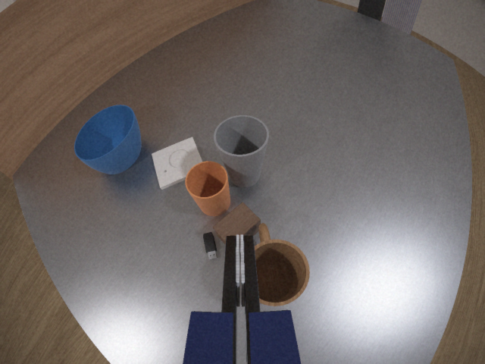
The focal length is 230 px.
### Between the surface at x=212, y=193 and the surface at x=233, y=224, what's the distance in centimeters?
9.6

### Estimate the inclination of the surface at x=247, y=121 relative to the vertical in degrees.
7

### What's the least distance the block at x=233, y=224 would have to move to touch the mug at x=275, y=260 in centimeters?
0.5

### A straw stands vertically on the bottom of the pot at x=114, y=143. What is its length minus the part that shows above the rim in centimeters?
7.3

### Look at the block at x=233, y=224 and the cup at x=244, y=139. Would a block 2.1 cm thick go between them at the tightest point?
Yes.

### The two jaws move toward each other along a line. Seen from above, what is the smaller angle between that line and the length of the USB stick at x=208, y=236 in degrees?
77

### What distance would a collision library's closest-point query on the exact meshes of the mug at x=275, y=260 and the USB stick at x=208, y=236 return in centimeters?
4.9

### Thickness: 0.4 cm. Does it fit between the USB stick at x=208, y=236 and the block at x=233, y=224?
Yes.

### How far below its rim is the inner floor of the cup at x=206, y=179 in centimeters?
7.3

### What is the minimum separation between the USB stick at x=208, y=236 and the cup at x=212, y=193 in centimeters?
2.9

